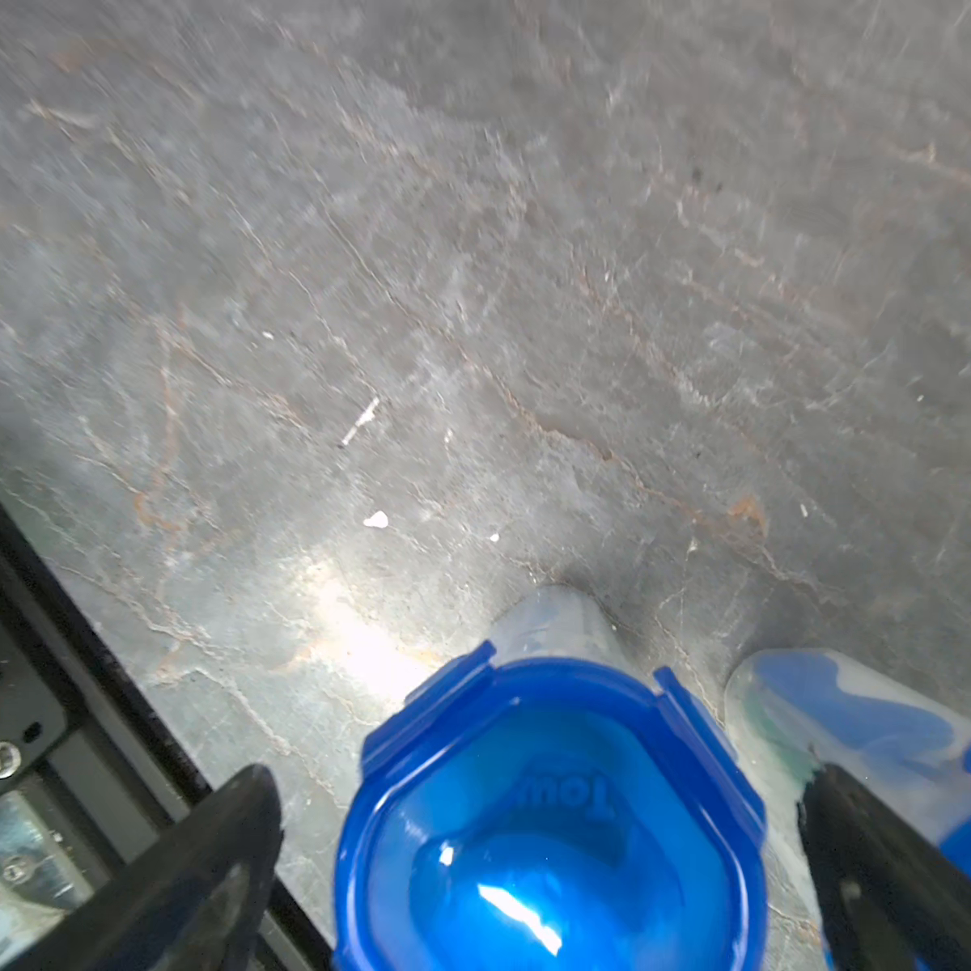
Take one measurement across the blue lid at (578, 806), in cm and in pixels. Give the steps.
Physical size: about 8.3 cm
Edges: (351, 806), (762, 806)
Apparent size = 762 - 351 = 411 px
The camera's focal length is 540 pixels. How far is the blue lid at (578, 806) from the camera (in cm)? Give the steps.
Depth = focal length * physical size / apparent size = 540 * 8.3 / 411 = 10.9 cm
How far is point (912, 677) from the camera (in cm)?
24.8
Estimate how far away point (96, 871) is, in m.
0.25
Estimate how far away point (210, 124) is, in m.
0.26
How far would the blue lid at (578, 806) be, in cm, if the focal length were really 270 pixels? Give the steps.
Depth = focal length * physical size / apparent size = 270 * 8.3 / 411 = 5.5 cm
